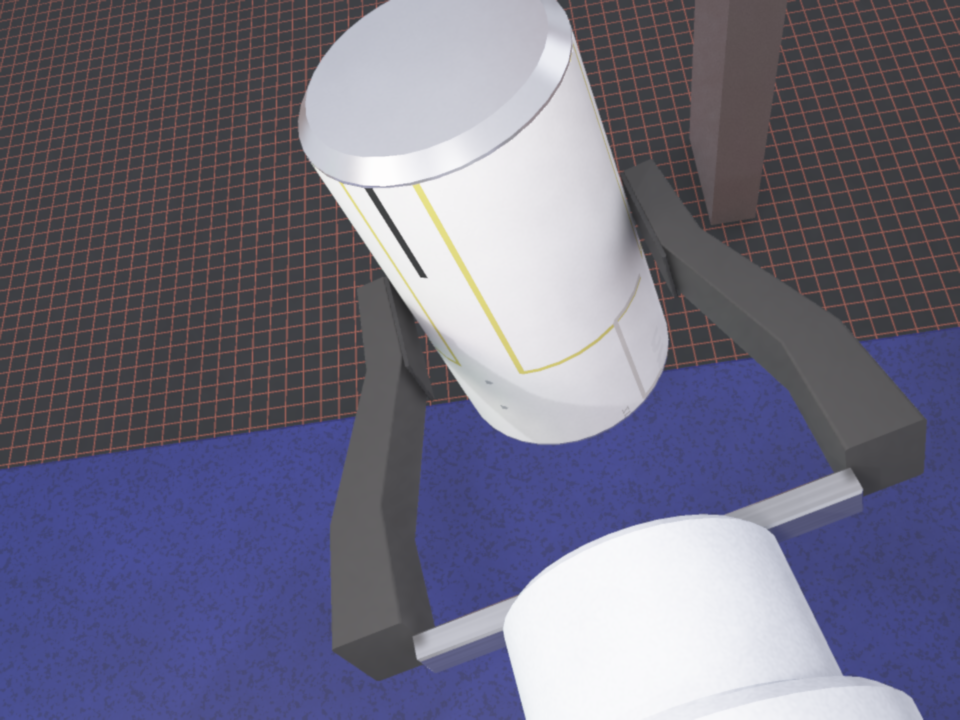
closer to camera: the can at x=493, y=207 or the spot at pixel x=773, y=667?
The spot at pixel x=773, y=667

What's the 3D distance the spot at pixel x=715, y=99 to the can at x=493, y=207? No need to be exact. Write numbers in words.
One hundred sixteen centimetres

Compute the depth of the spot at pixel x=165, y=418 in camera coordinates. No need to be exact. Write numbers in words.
One hundred forty-seven centimetres

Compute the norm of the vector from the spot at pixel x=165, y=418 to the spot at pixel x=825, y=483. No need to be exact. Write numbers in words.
One hundred forty-one centimetres

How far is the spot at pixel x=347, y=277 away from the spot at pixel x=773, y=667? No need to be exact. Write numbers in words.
One hundred forty-three centimetres

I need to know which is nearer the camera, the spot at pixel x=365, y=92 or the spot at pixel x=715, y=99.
The spot at pixel x=365, y=92

